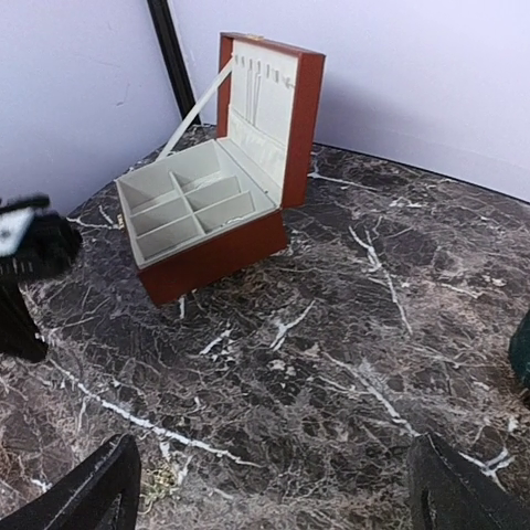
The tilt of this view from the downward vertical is 45°.
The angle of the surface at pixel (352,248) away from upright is 90°.
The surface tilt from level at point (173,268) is 89°.
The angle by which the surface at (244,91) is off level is 74°.
